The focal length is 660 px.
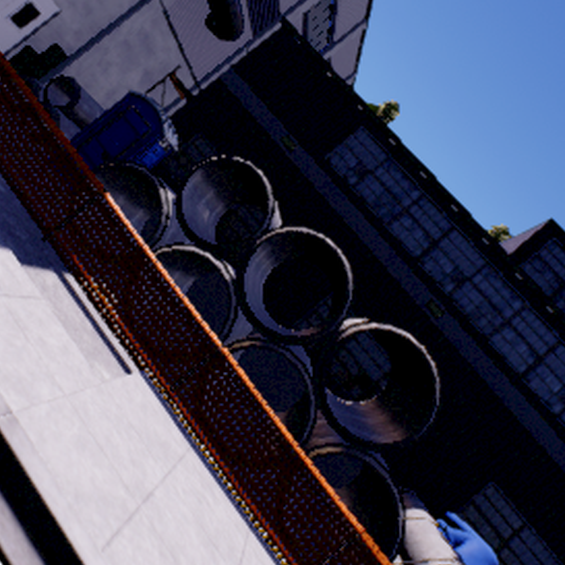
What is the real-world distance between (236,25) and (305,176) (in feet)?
18.5

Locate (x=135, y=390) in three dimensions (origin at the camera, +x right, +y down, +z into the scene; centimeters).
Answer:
(-196, 133, 893)

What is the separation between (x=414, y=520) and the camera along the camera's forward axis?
15.6m

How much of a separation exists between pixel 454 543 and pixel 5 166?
36.0 ft

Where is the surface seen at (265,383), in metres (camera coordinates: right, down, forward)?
(-0.56, 2.56, 18.85)

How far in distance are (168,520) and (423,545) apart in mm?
8369

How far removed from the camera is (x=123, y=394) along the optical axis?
27.3 feet

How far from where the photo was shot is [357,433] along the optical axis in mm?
11914

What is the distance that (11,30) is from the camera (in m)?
15.1

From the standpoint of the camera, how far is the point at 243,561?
27.4ft

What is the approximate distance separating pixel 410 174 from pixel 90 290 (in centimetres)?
1154

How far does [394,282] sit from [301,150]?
451 centimetres

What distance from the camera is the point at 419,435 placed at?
11634 millimetres

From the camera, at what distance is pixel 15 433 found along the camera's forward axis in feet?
17.0

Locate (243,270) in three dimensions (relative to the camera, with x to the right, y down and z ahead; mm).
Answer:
(-735, -297, 11746)

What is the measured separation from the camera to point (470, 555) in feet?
44.6

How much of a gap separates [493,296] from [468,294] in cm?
64

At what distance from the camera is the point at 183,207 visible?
533 inches
